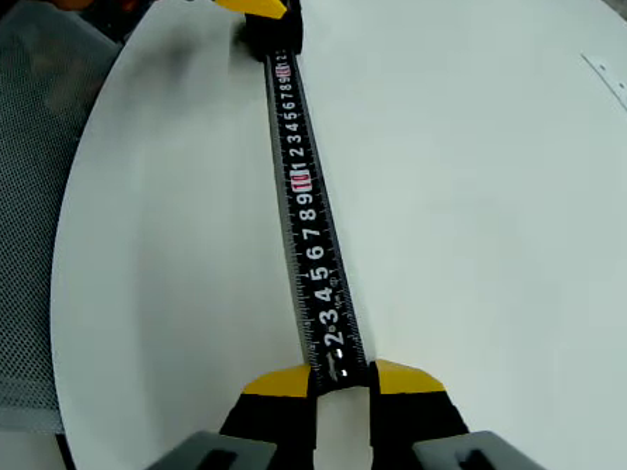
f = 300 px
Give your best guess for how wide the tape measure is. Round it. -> Roughly 2 cm.
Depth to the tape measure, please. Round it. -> Roughly 13 cm.
